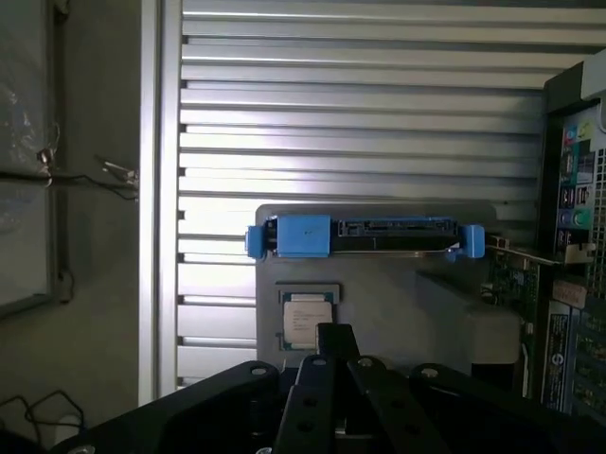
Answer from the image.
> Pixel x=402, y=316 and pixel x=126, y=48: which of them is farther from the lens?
Pixel x=126, y=48.
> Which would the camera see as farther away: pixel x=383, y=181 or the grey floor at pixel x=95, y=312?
The grey floor at pixel x=95, y=312.
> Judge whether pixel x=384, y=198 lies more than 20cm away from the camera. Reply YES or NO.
YES.
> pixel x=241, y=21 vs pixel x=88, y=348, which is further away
Pixel x=88, y=348.
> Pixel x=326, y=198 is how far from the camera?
34.2cm.
